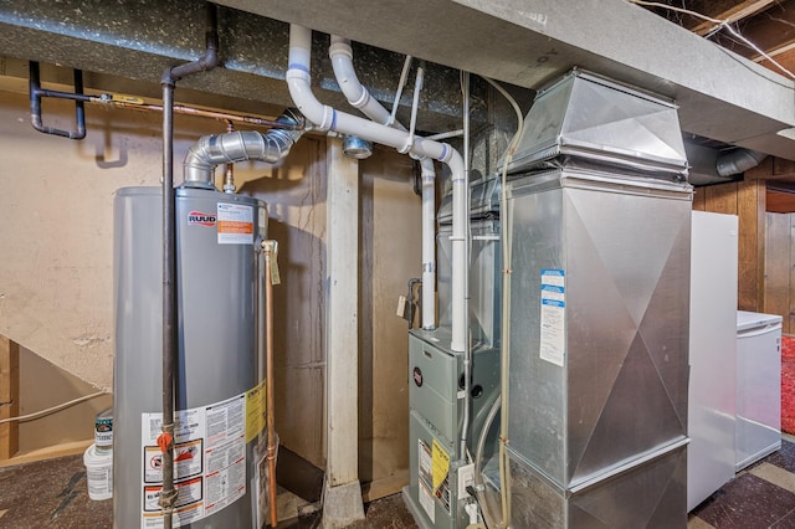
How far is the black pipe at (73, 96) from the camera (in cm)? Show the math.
Edge pixels: (75, 68), (75, 140)
Actual size: about 29.3 cm
Apparent size = 140 - 68 = 72 px
Focal length: about 310 px
Distance from the camera = focal length * actual size / apparent size = 310 * 29.3 / 72 = 126.2 cm
